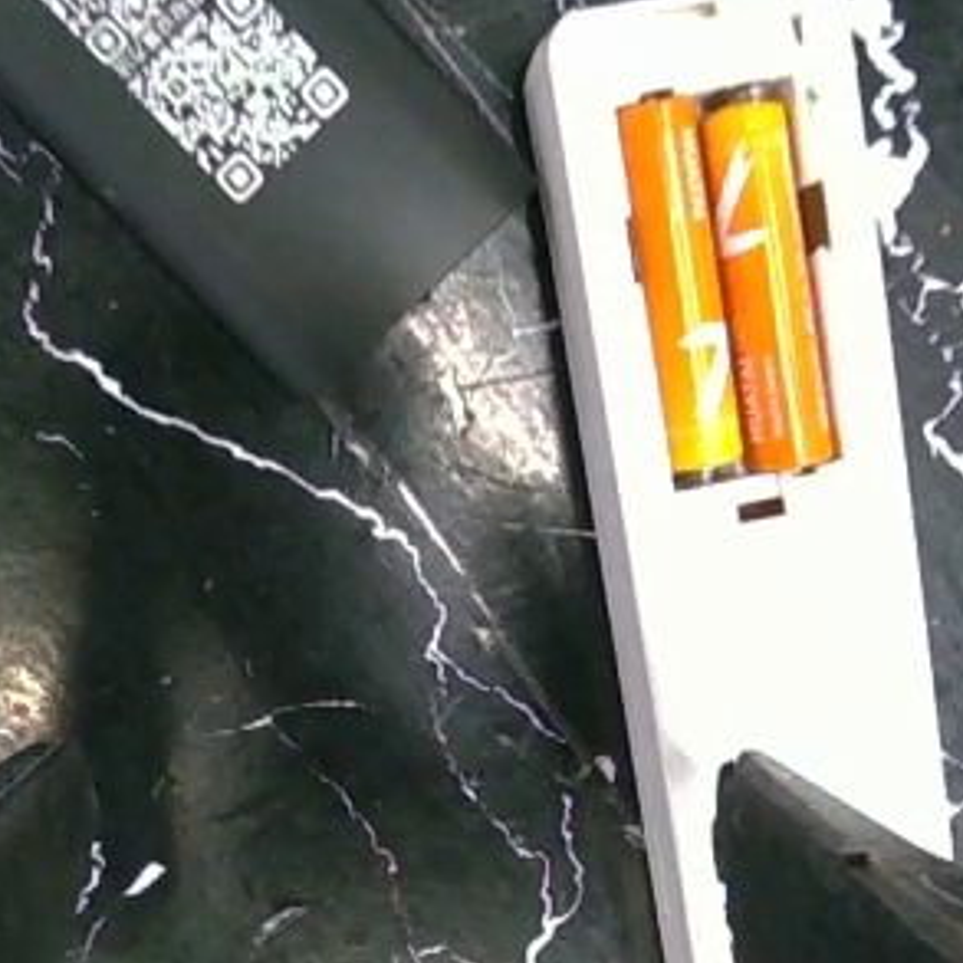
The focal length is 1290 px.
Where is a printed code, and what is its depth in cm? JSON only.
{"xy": [182, 77], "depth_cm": 14.6}
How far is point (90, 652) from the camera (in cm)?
17.1
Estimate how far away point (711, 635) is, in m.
0.157
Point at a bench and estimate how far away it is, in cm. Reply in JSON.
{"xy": [182, 665], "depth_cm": 17.2}
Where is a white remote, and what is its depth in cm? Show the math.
Position in the image: (777, 701)
Edges: (610, 608), (919, 561)
Span in the image = √((919 - 610)² + (608 - 561)²) = 313 px
Actual span ≈ 3.8 cm
Distance from the camera = focal length × actual span / span in the image = 1290 × 3.8 / 313 = 15.7 cm
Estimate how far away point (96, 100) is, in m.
0.147
